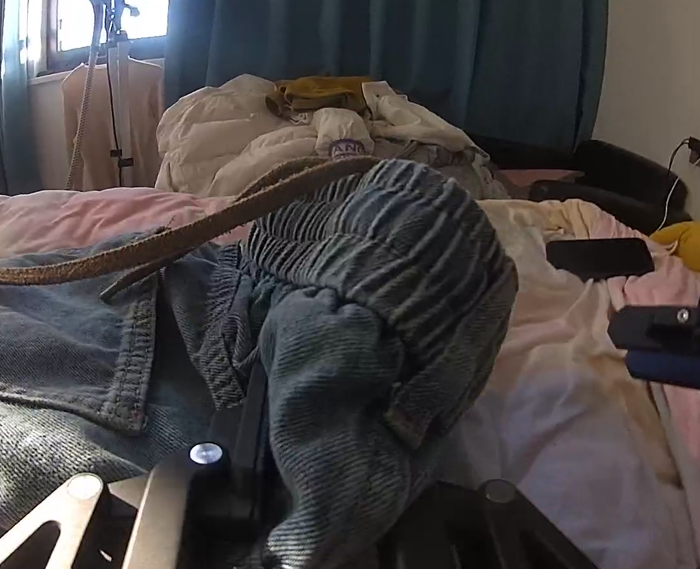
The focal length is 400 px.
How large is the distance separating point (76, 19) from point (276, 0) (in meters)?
0.866

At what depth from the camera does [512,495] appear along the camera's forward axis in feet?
0.224

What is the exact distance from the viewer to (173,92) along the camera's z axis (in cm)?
112.1

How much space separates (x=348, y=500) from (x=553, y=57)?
175.6 cm

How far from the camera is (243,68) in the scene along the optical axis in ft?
3.769

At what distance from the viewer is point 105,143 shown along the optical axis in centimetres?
104.8

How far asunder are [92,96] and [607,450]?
1.406 m

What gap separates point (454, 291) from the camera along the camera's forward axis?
88 mm

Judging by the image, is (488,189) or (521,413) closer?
(521,413)

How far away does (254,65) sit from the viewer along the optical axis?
115.4 centimetres

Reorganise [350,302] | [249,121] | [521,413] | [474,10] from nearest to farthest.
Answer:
[350,302], [521,413], [249,121], [474,10]

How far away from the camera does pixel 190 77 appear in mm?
1114

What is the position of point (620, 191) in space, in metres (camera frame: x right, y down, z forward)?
(0.988, -0.316, 1.151)

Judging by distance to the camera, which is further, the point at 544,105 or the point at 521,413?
the point at 544,105

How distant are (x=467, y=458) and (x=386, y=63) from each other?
134.1 cm

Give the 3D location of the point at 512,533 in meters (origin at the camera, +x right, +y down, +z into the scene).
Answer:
(0.031, 0.045, 0.057)

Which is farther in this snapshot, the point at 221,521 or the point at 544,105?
the point at 544,105

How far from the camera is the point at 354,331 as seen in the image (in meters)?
0.079

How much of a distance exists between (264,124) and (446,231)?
3.205ft

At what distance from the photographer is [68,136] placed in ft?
3.486

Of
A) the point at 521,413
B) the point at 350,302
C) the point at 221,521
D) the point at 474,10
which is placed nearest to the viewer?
the point at 221,521

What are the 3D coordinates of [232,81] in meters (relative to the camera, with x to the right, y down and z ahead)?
(-0.364, -0.666, 1.127)

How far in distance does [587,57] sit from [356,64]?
104.8 centimetres
